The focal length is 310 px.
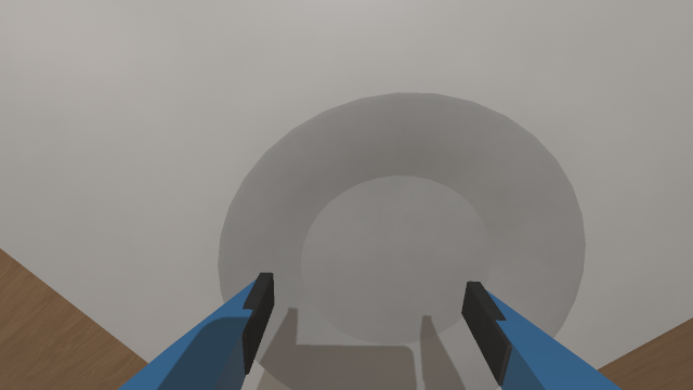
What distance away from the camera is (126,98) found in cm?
16.4

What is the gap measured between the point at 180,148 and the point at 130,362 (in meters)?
1.338

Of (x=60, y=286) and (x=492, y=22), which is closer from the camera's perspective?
(x=492, y=22)

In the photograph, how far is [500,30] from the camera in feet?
0.510

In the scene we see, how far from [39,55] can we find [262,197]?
13.6cm

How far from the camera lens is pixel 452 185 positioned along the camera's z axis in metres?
0.174

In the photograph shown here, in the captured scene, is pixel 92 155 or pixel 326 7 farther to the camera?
pixel 92 155

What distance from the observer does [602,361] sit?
218 millimetres

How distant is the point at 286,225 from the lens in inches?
6.96

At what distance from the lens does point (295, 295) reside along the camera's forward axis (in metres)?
0.193

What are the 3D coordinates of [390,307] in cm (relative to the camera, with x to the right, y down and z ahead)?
(2.9, 7.3, 19.9)

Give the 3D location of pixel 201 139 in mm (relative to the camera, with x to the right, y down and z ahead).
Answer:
(-81, -31, 171)

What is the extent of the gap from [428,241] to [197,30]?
17.0 cm

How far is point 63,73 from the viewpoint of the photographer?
16.1 centimetres

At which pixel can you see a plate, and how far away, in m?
(401,242), 0.185 m

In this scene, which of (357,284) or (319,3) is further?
(357,284)

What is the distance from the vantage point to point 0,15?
0.153m

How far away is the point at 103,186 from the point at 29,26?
0.281ft
